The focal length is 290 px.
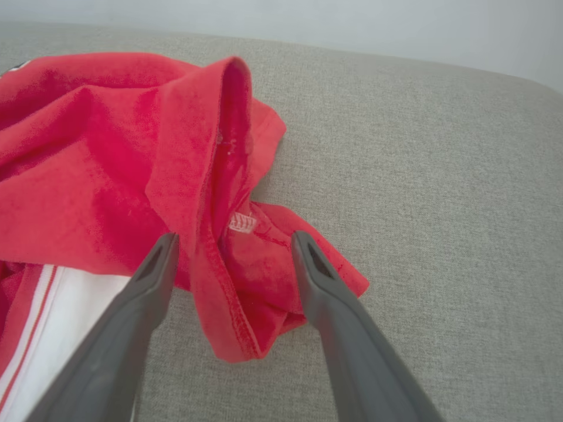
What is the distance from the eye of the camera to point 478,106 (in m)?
0.29

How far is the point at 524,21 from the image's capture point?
0.41 m

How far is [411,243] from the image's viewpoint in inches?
7.47

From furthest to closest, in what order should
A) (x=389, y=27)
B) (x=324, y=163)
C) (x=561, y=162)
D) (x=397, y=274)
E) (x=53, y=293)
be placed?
(x=389, y=27) → (x=561, y=162) → (x=324, y=163) → (x=397, y=274) → (x=53, y=293)

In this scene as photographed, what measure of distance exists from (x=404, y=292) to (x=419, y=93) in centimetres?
19.6

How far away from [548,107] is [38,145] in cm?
43.6

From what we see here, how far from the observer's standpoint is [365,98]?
26.4 centimetres

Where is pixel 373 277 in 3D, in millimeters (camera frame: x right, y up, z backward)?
(54, -39, -174)

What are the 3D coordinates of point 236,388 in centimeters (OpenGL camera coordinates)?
(-2.2, -8.9, -13.5)

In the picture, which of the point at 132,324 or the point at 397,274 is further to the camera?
the point at 397,274

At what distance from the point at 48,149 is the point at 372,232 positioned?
196 mm

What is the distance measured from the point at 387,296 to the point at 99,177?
0.17 m

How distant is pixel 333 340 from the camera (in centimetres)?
7.3

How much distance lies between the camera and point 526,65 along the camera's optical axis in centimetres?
45.6

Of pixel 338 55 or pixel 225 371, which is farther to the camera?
pixel 338 55

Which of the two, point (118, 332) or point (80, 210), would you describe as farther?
point (80, 210)

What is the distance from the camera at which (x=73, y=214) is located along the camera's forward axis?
0.427 ft

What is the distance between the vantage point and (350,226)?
0.19 metres

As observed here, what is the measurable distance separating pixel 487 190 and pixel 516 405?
141mm

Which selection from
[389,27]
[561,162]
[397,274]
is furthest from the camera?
[389,27]

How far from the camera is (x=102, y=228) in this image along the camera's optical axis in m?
0.13

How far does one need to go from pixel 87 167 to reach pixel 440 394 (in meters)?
0.22

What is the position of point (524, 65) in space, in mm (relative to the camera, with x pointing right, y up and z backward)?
(351, 210, -456)
